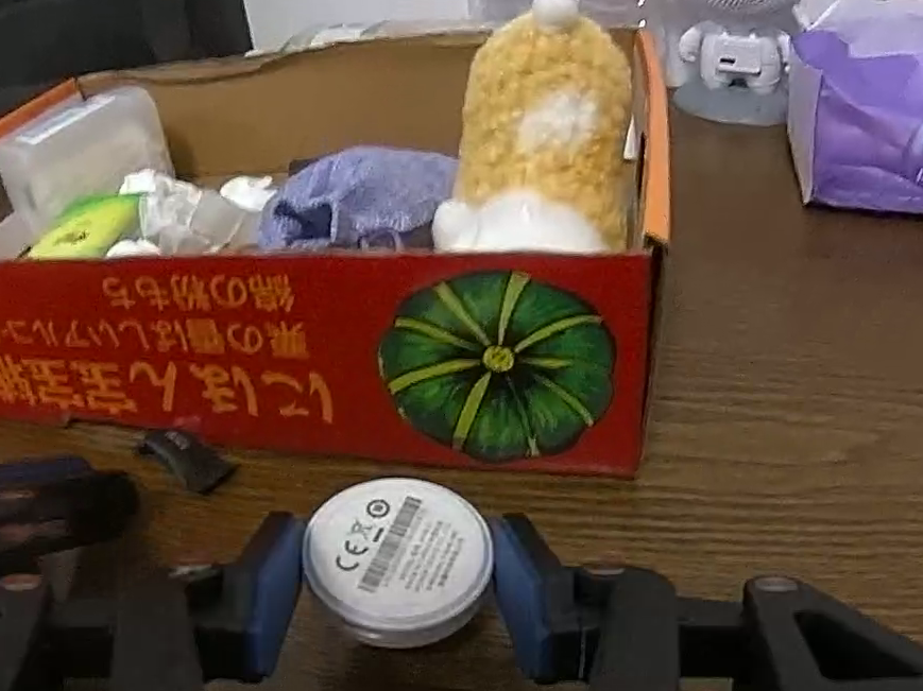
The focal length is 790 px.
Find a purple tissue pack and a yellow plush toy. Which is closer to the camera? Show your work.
Purple tissue pack: pixel (912, 109), depth ≈ 27.7 cm
Yellow plush toy: pixel (546, 109), depth ≈ 22.8 cm
Depths: 22.8 < 27.7
Answer: yellow plush toy
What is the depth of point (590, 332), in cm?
17.9
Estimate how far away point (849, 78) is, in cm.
28.9
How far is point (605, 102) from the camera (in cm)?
23.3
